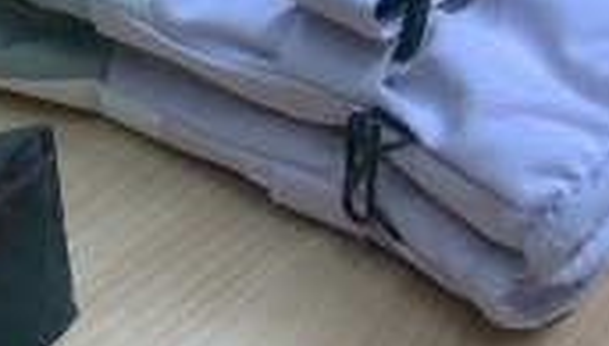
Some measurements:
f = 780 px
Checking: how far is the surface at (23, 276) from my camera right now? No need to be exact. about 8 cm
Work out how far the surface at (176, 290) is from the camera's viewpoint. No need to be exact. about 19 cm
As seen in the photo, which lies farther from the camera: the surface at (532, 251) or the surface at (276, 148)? the surface at (276, 148)
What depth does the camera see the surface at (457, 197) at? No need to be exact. about 15 cm
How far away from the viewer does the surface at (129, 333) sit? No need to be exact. about 18 cm
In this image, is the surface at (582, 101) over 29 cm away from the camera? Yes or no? no
